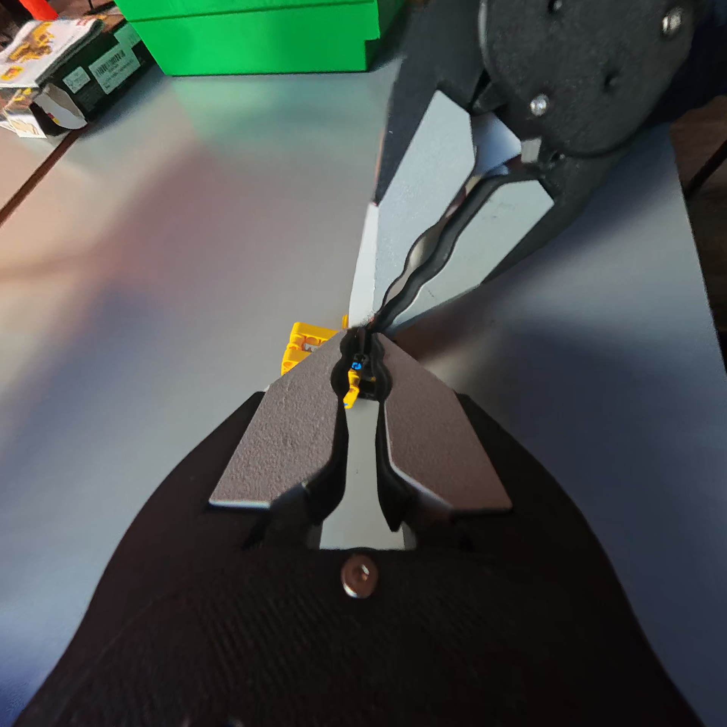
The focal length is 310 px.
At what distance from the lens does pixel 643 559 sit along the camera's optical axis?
133 millimetres

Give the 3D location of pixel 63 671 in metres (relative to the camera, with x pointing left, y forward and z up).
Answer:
(0.043, 0.043, -0.044)

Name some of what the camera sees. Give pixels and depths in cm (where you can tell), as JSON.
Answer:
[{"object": "blue pin", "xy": [357, 366]}, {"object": "grey table", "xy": [177, 255], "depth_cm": 25.0}]

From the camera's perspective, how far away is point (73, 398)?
20.7cm

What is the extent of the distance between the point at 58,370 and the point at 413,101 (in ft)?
0.915

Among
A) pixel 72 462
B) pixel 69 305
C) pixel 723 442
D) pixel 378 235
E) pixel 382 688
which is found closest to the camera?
pixel 382 688

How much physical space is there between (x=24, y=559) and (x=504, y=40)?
32.0 cm

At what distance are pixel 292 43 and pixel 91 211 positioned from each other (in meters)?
0.261

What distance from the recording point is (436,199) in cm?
12.0

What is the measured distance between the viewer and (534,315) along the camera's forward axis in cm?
18.6

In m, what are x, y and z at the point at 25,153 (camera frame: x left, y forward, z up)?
(0.392, 0.354, 0.244)

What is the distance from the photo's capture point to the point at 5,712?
141 millimetres

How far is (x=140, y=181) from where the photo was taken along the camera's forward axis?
11.80 inches

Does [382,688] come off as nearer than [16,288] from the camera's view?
Yes

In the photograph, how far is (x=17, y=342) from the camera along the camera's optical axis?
0.235m

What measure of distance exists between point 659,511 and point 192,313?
11.54 inches

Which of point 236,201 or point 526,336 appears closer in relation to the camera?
point 526,336

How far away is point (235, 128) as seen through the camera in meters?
0.313
